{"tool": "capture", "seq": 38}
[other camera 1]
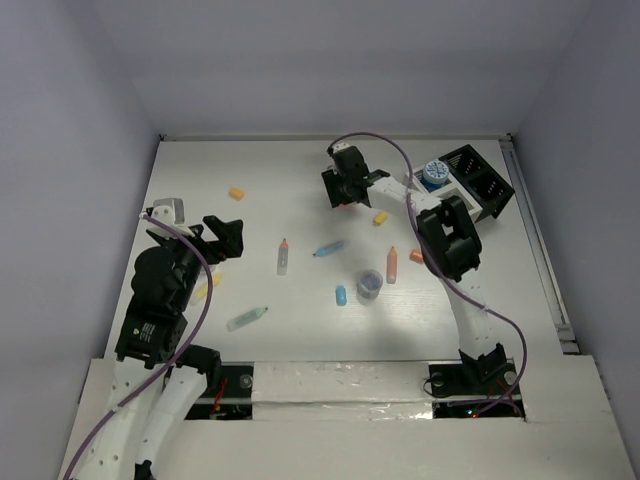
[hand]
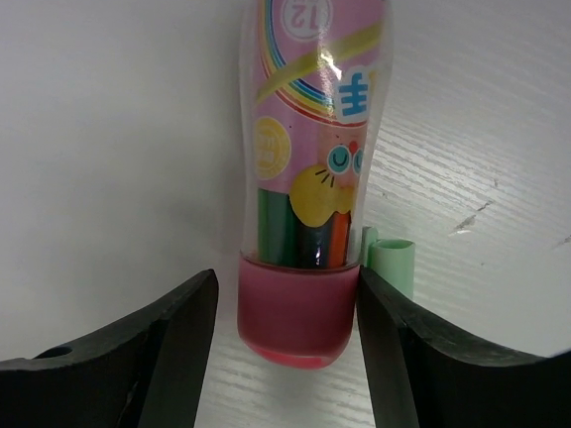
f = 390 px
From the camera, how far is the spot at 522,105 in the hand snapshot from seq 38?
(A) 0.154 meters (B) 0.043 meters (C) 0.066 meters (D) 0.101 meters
(A)
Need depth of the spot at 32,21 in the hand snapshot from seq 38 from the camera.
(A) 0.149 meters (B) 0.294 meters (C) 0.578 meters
(A)
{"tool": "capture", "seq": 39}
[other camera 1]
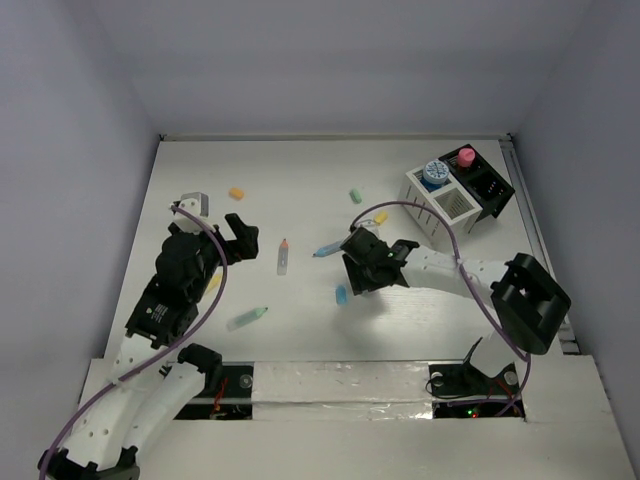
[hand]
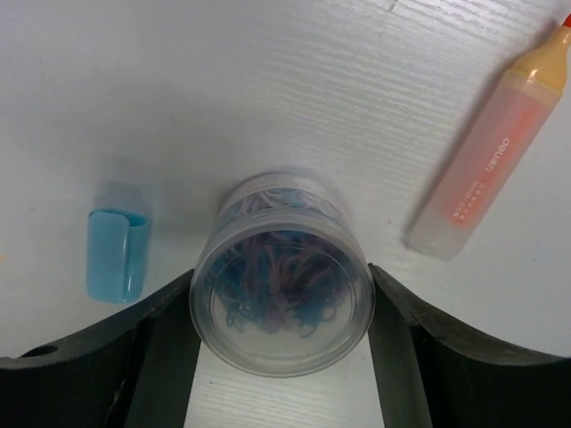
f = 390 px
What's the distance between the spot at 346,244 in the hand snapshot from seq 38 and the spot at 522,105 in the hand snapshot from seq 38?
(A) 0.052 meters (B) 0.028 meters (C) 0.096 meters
(C)
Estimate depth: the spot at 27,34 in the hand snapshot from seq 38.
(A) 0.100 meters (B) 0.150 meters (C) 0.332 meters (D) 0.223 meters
(B)
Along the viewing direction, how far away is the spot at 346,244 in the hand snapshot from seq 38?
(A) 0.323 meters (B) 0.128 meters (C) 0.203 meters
(B)
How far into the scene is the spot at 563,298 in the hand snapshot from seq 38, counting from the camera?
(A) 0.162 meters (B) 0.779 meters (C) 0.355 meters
(A)
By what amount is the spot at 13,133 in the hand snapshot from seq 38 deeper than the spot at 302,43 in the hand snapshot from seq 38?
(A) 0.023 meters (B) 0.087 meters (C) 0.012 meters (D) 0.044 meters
(D)
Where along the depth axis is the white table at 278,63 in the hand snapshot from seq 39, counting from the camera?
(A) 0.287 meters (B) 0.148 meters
(B)
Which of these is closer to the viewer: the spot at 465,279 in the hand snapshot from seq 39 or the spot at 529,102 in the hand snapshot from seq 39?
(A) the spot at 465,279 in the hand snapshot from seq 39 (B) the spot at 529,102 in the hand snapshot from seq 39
(B)
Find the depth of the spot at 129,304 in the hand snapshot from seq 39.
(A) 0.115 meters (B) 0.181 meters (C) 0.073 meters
(B)
